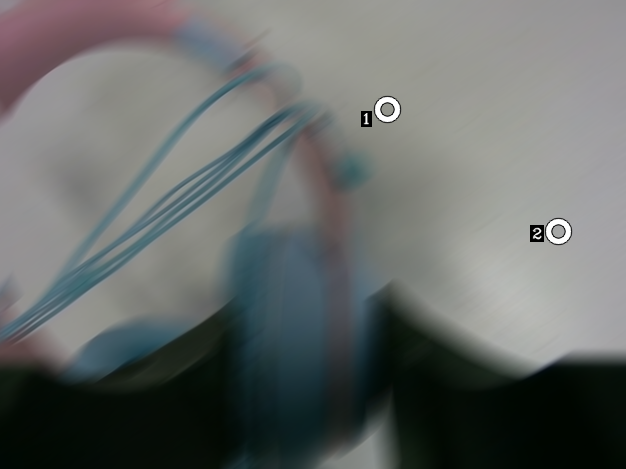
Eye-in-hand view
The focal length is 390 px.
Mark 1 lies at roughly 0.23 m from the camera.
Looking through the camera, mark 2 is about 0.21 m away.
